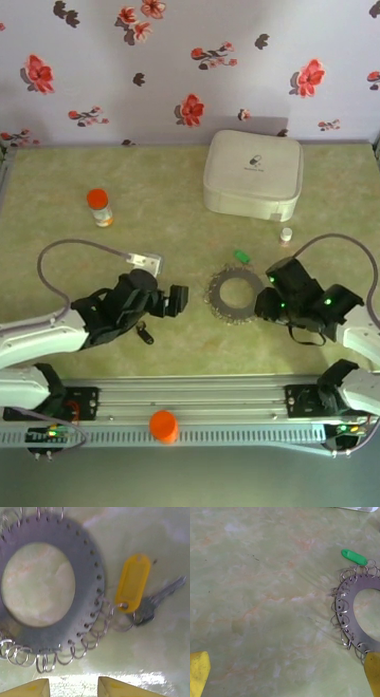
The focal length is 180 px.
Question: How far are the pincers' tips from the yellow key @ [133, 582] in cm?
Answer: 9.8

